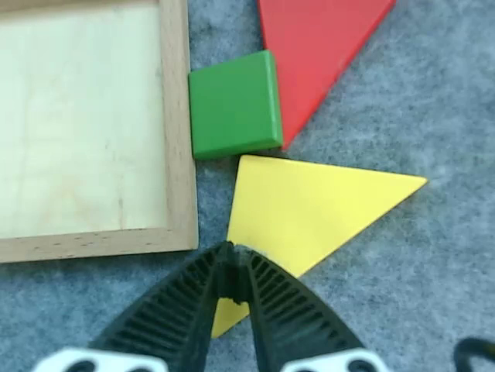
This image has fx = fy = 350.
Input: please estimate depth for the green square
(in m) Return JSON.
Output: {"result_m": 0.13}
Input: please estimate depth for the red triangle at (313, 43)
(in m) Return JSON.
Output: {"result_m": 0.13}
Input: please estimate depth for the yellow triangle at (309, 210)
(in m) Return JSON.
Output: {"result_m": 0.12}
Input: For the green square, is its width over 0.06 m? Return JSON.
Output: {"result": false}
